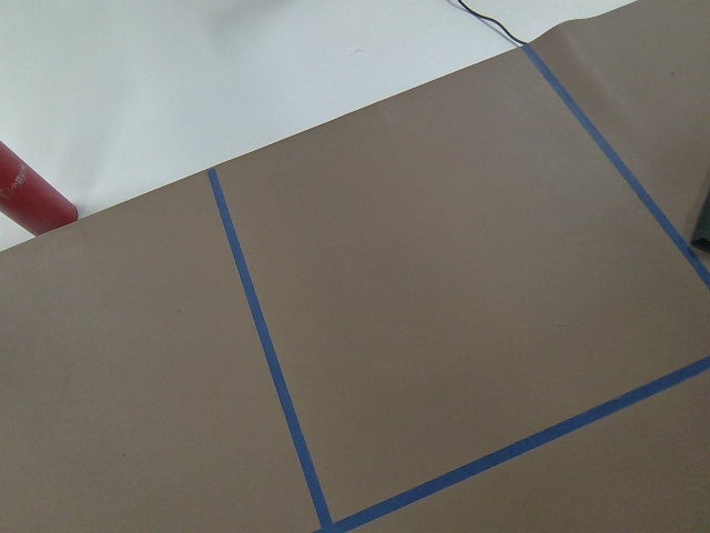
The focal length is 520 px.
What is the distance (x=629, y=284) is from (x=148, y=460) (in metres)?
0.473

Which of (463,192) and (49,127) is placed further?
(49,127)

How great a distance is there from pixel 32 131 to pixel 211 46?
0.300 m

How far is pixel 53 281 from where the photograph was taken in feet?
1.832

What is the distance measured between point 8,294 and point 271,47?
50.7 centimetres

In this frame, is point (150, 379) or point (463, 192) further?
point (463, 192)

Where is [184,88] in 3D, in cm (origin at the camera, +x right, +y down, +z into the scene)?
(-25.9, -27.5, 78.2)

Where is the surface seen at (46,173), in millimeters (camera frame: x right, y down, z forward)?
(-445, -138, 740)

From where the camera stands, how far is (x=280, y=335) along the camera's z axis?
1.650ft

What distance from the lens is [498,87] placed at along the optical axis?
1.953 feet

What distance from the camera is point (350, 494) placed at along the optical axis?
0.438m

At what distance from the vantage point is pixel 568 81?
0.587 metres

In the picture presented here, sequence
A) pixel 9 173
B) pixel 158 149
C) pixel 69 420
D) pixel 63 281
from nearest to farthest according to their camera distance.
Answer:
1. pixel 69 420
2. pixel 63 281
3. pixel 9 173
4. pixel 158 149

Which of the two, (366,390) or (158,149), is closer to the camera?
(366,390)

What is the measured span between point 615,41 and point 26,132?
2.704 ft

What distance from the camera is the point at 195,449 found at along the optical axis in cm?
46.8

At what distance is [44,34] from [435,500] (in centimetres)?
94.3

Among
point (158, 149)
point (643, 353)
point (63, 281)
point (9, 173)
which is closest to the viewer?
point (643, 353)

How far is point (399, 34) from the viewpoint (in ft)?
2.576

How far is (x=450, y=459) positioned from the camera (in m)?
0.440

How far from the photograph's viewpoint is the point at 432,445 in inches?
17.55

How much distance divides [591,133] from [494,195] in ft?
0.430

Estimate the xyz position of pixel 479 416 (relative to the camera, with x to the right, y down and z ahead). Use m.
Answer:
(0.109, 0.129, 0.451)
